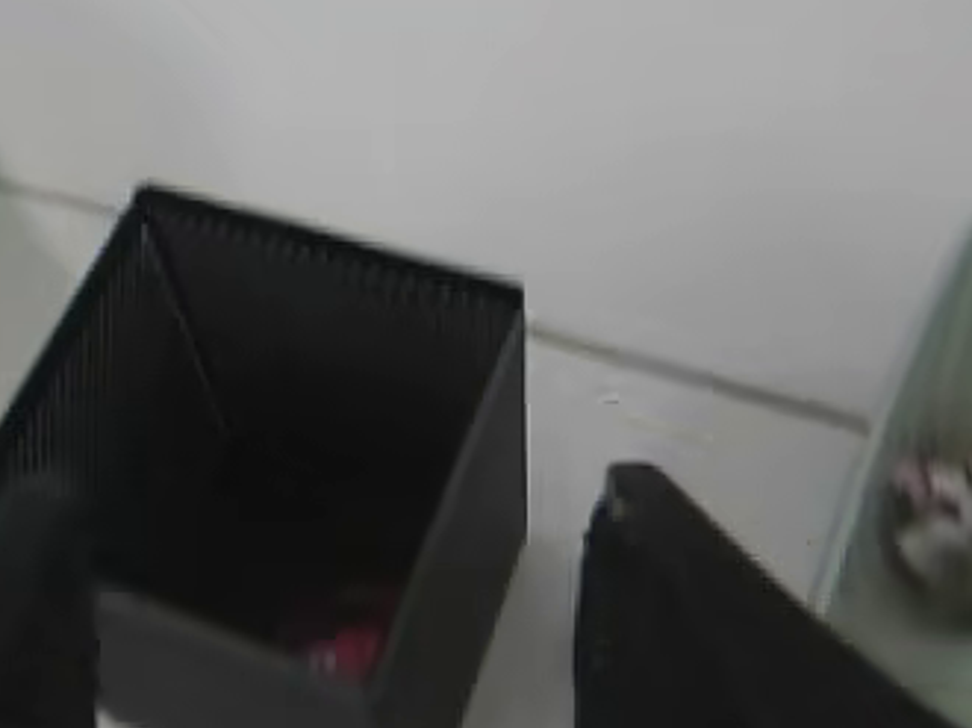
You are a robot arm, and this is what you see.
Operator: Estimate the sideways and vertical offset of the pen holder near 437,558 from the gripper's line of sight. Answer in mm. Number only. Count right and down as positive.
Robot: +18, +66
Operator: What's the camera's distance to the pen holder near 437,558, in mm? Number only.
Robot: 219
